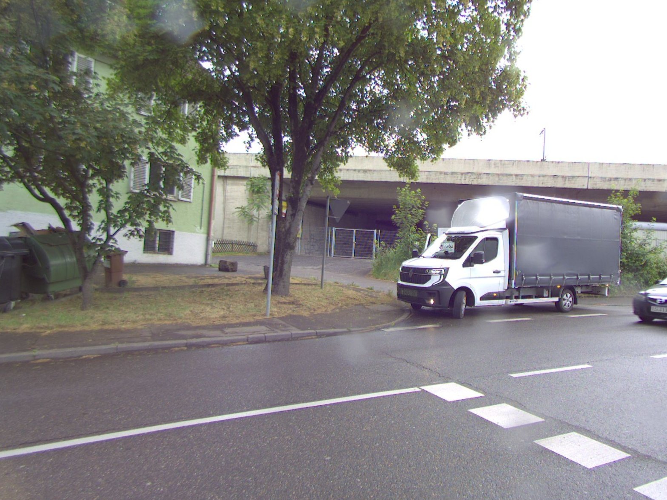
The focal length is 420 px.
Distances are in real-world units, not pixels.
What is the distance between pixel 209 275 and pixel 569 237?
11.1 m

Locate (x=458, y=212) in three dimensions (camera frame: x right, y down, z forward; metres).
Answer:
(3.70, -1.06, 12.17)

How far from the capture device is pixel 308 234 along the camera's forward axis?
37375 mm

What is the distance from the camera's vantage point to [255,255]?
89.2 ft

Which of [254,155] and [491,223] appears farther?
[254,155]

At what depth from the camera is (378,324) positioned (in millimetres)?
9135

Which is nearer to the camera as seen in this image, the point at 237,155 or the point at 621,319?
the point at 621,319

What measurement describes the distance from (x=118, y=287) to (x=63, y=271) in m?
1.43

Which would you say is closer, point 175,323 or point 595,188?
point 175,323

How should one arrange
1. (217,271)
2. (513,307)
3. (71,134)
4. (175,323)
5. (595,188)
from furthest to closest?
(595,188) > (217,271) > (513,307) > (175,323) > (71,134)

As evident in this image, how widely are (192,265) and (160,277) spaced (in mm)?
4075

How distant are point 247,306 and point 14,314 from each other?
4.33m

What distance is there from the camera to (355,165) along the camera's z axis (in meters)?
30.9

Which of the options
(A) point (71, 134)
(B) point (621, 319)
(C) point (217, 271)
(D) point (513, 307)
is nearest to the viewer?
(A) point (71, 134)

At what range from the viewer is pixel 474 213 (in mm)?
11518

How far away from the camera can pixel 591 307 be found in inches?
490

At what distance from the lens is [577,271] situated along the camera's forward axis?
1227 cm

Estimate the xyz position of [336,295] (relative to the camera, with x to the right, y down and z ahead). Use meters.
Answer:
(0.09, 1.22, 11.85)

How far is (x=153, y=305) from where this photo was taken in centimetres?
962

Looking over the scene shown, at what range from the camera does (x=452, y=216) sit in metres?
12.2

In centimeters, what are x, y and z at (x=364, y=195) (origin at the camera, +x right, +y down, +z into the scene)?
(252, -418, 3352)

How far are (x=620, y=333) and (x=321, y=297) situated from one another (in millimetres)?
6928

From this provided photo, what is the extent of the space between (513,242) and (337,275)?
9082 mm
